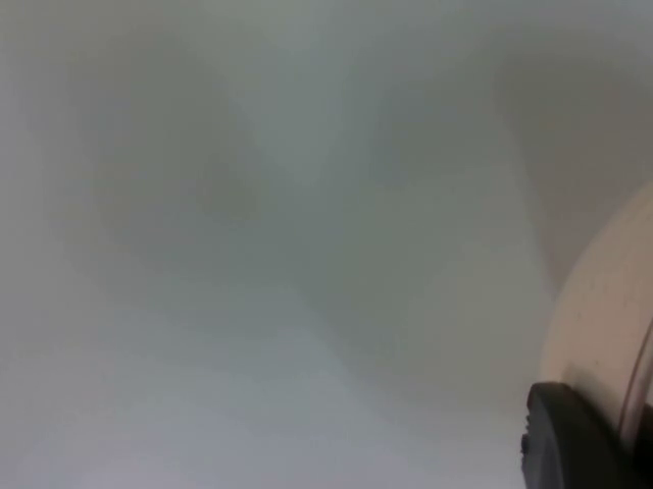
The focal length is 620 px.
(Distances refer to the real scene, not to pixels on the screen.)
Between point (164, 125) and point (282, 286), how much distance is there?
2.62 inches

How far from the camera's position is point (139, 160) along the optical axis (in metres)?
0.210

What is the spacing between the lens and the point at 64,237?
212mm

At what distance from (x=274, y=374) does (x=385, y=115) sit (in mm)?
97

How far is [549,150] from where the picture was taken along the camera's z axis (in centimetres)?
21.4

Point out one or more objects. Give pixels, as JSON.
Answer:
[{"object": "bowl", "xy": [602, 336]}]

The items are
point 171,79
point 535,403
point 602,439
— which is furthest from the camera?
point 171,79

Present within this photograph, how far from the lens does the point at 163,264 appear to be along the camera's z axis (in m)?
0.214

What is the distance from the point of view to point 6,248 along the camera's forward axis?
212 mm

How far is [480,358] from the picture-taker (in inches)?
8.64

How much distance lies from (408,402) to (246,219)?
0.283 feet

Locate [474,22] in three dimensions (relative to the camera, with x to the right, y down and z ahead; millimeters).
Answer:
(48, -77, 208)

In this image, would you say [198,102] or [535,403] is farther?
[198,102]

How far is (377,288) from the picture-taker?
8.49 inches

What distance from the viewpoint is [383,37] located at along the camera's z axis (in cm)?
20.8

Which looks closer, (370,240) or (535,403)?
(535,403)

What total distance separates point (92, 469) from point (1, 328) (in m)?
0.058

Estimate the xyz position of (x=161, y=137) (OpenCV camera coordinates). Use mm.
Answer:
(-56, -40, 209)
